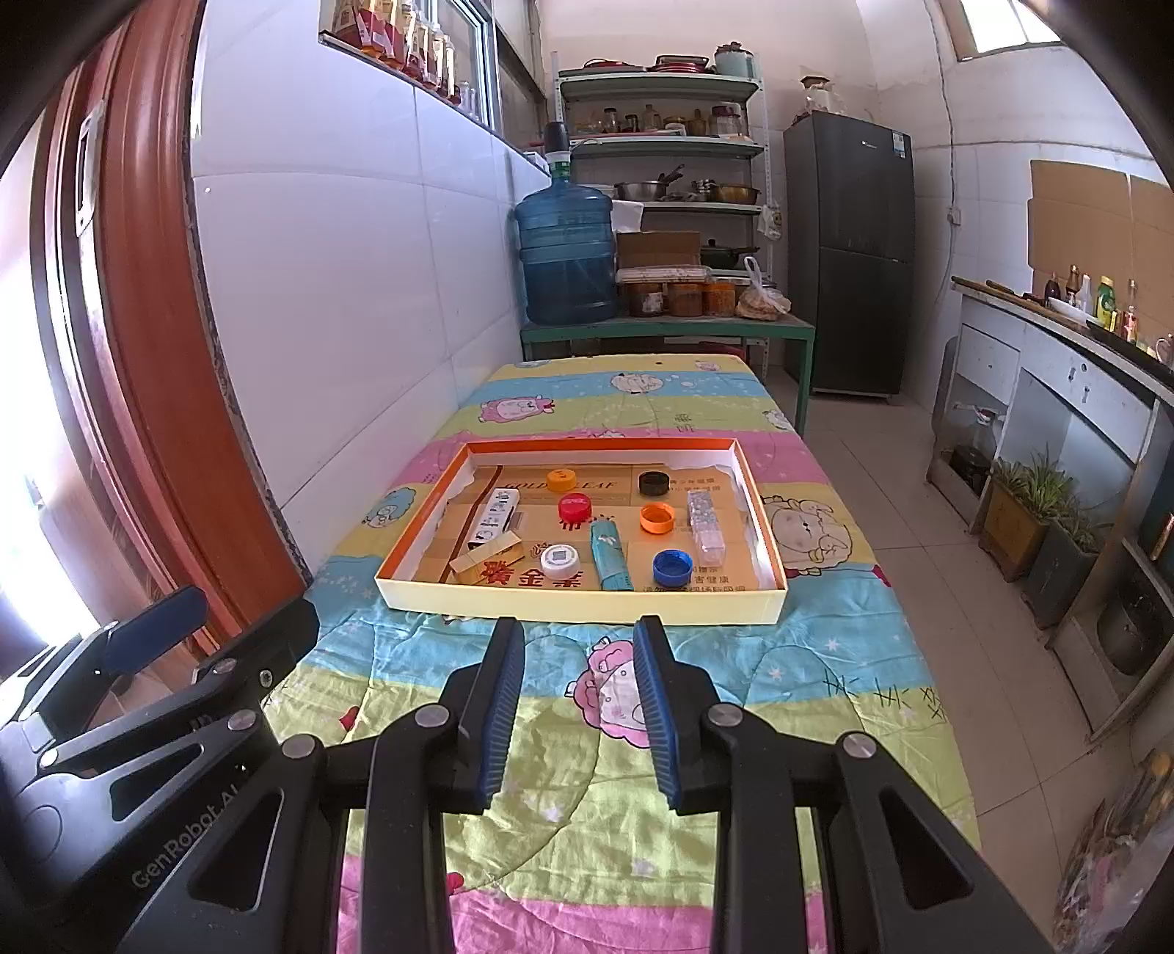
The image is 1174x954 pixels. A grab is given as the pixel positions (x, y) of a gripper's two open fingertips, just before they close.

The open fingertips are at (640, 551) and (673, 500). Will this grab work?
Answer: Yes

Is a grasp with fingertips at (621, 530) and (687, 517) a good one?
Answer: No

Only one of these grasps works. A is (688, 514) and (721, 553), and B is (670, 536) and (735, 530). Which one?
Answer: B

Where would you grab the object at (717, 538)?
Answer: [[679, 535], [726, 533]]

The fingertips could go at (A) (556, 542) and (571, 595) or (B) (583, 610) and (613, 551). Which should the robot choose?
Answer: A

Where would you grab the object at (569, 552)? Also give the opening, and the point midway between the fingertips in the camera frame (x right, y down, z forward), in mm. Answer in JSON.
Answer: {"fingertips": [[543, 596], [575, 542]], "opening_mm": 67, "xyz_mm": [-18, 43, 356]}

